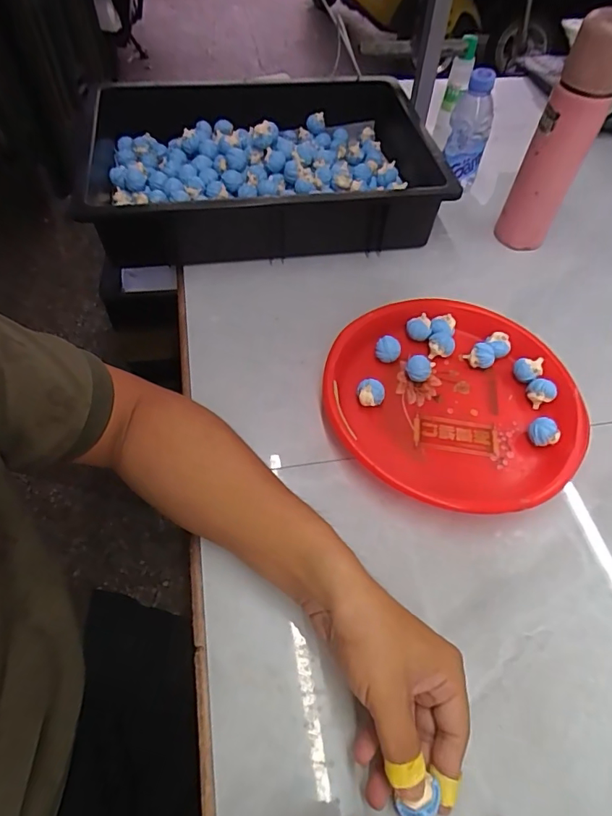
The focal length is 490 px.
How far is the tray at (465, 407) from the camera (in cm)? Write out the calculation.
Edge pixels: (322, 412), (588, 412)
Actual size ≈ 27.3 cm
Size in pixels = 588 − 322 = 266 px
Distance from the camera = focal length × actual size ÷ size in pixels = 490 × 27.3 ÷ 266 = 50.3 cm
